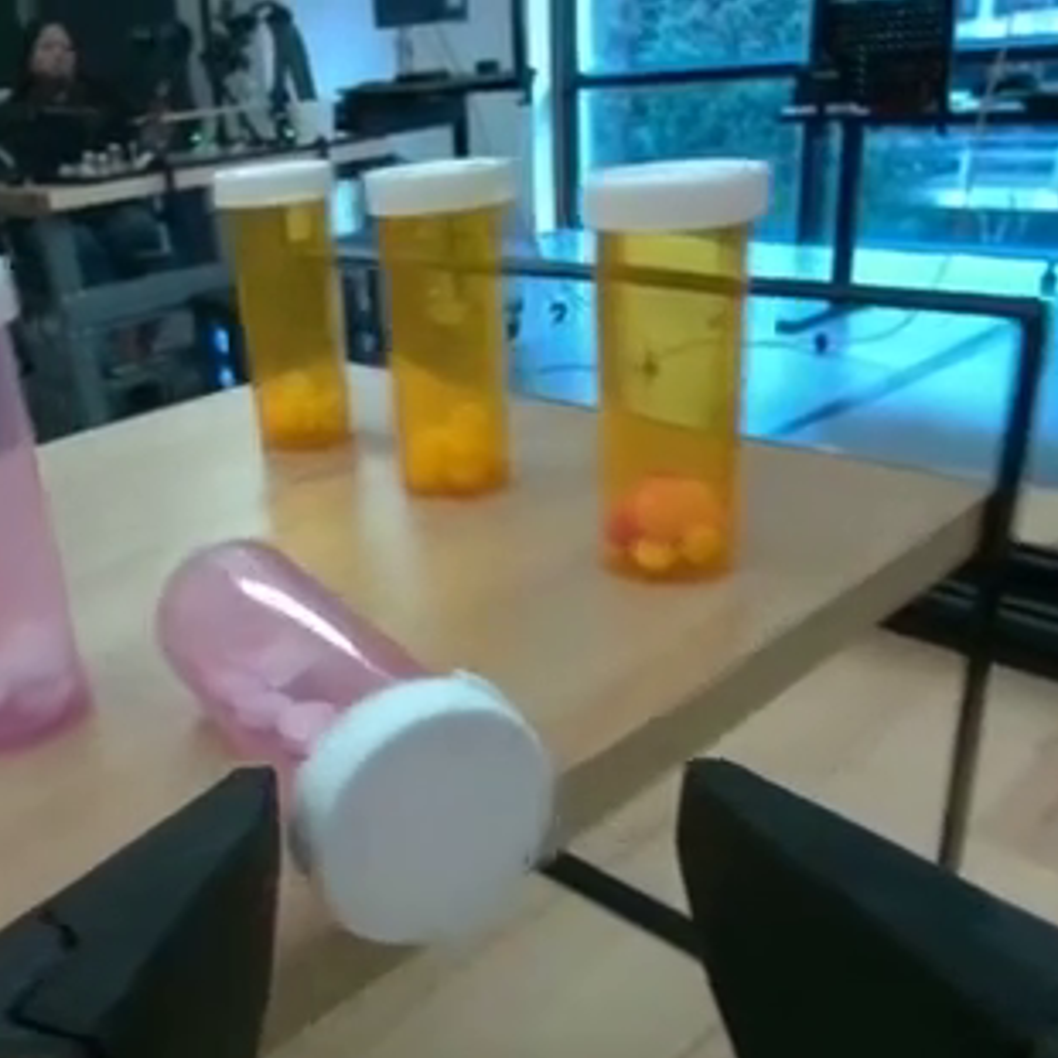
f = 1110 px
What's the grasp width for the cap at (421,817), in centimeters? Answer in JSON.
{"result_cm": 2.5}
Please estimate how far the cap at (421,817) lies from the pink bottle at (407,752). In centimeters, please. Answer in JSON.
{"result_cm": 0.7}
